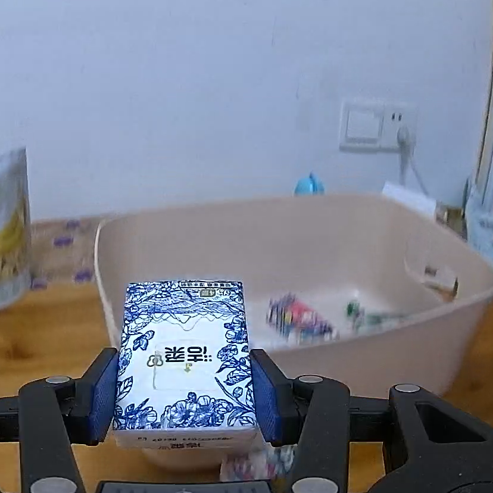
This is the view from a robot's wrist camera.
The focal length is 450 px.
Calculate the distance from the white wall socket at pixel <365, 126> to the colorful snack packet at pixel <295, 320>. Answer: 48.0 cm
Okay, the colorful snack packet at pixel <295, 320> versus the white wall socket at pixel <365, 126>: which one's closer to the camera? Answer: The colorful snack packet
